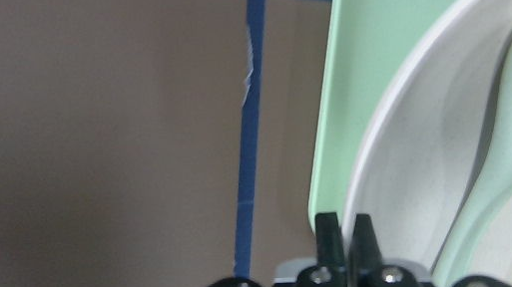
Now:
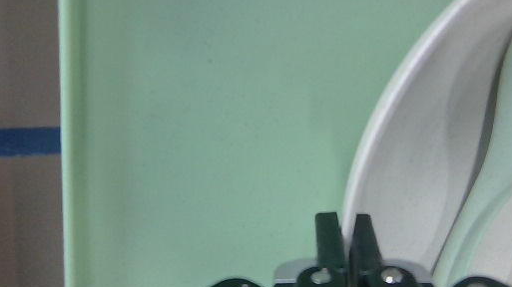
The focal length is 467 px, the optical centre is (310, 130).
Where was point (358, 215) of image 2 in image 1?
on the gripper
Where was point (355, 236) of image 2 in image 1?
on the gripper
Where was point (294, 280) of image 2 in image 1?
on the gripper
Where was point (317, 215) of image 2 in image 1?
on the gripper
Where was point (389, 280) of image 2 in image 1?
on the gripper
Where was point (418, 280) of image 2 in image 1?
on the gripper
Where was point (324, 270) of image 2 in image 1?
on the gripper
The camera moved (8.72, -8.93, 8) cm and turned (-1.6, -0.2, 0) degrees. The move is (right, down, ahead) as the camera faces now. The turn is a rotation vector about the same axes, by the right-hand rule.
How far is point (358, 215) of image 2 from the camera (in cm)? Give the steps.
Match in image 1: it moves with the camera, so can't triangulate
Depth by eye ~ 15.2 cm
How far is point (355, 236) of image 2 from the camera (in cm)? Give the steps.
Match in image 1: it moves with the camera, so can't triangulate
Depth by eye ~ 13.9 cm
